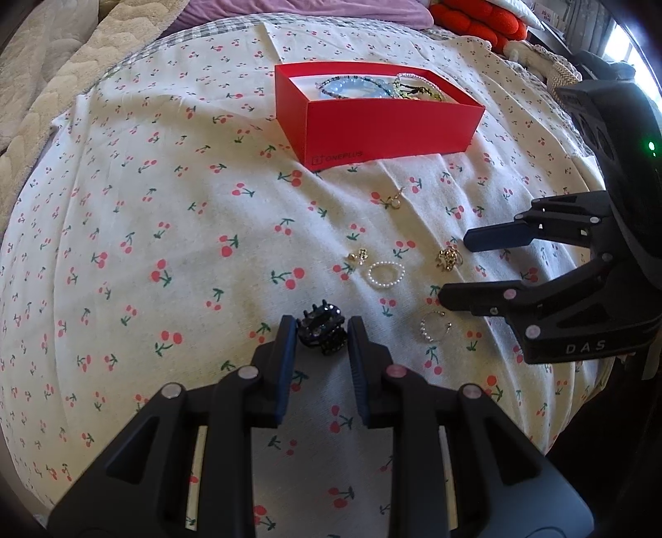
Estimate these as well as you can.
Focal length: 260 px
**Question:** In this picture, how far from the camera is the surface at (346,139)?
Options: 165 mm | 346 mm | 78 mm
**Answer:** 165 mm

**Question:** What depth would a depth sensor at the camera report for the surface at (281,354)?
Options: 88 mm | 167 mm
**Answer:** 88 mm

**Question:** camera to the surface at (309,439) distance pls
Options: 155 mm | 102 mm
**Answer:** 102 mm

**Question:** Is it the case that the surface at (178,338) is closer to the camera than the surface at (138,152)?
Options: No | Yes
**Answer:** Yes

